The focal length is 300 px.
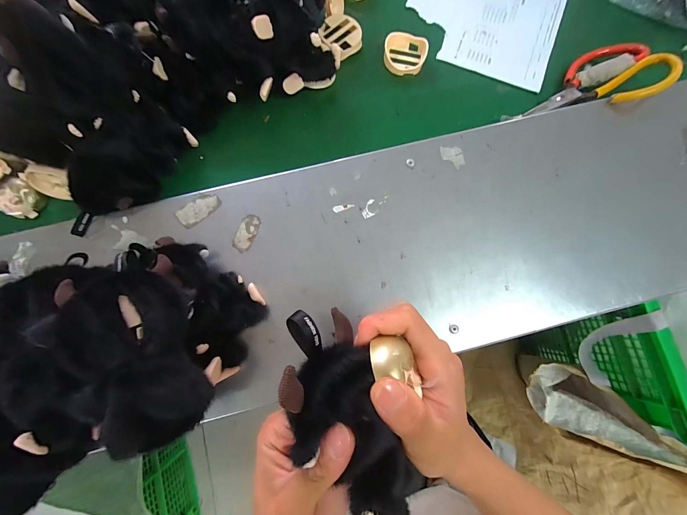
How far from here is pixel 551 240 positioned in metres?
0.326

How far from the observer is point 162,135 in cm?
33.5

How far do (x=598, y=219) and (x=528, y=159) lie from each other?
10.0 cm

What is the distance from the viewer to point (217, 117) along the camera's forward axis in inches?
14.43

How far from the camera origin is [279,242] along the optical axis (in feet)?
1.072

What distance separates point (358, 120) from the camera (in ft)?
1.297

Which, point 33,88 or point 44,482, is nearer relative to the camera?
point 44,482

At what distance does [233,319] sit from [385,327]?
0.158 m

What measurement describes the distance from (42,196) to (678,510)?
99.7 centimetres

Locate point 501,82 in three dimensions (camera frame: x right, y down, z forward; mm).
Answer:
(213, -237, 403)

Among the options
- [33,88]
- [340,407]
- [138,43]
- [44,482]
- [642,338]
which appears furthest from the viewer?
[642,338]

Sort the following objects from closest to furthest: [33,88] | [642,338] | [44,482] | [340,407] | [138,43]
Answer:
[340,407]
[44,482]
[33,88]
[138,43]
[642,338]

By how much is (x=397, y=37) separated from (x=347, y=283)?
1.086 ft

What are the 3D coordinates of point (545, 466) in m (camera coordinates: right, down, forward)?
(0.395, 0.409, 0.583)

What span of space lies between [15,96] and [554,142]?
562 mm

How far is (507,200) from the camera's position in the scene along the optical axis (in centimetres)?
33.5

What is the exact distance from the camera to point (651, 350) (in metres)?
0.514

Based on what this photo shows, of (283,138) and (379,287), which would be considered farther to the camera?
(283,138)

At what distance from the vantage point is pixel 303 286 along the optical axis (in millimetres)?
320

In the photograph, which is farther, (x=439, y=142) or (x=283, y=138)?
(x=283, y=138)

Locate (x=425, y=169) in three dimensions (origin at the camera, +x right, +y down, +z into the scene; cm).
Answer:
(9.5, -10.1, 34.4)

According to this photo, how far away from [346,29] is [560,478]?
2.760 feet

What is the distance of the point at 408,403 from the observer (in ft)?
0.536
